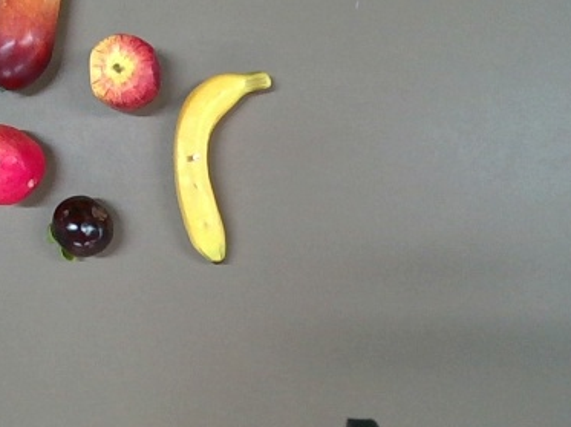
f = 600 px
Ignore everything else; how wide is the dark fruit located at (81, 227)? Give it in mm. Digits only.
60
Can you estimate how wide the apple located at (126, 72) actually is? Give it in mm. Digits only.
63
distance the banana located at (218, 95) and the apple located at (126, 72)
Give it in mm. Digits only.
90
